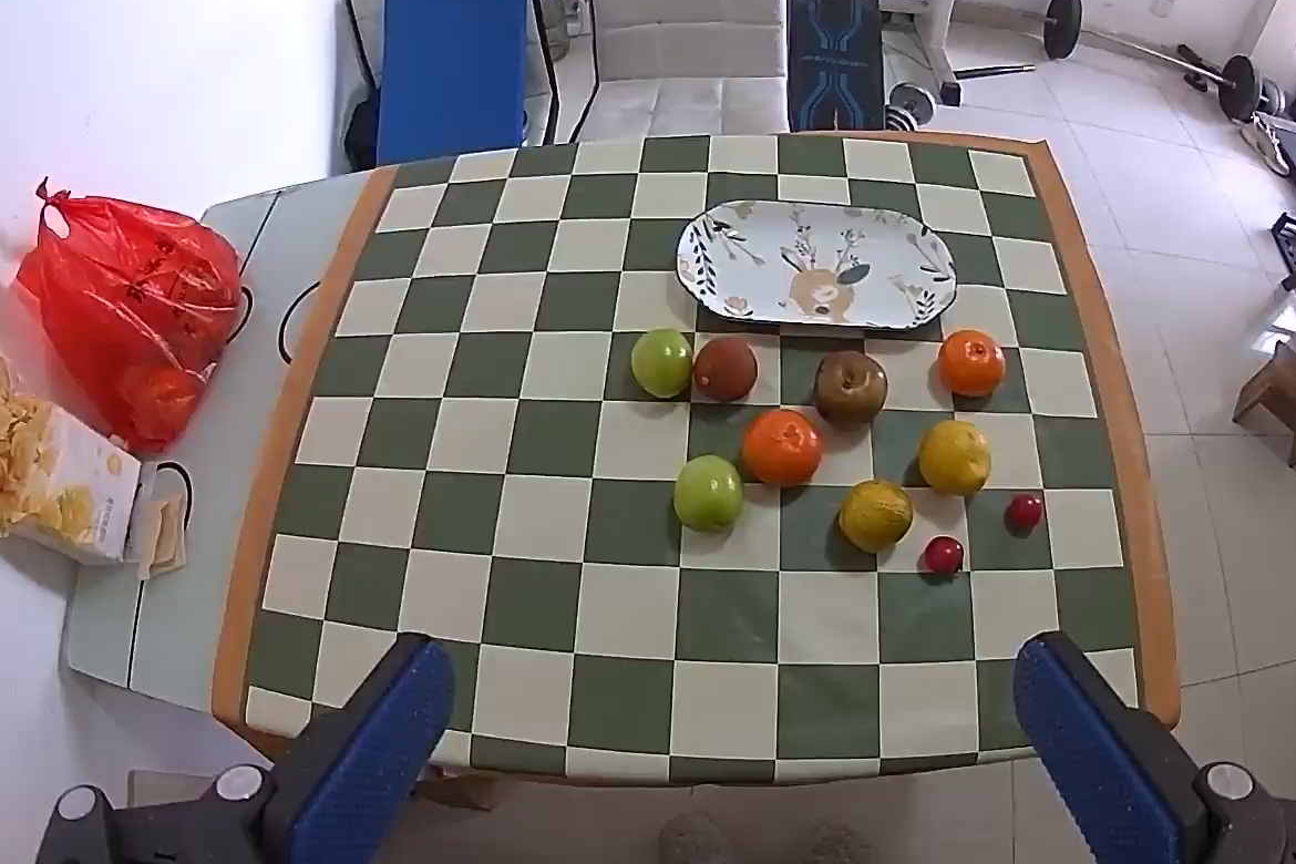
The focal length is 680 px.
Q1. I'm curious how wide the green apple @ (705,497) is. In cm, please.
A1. 5.3 cm

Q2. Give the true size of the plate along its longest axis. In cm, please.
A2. 27.4 cm

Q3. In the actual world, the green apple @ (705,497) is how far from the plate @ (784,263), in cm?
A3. 27.1 cm

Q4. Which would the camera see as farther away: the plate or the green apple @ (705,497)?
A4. the plate

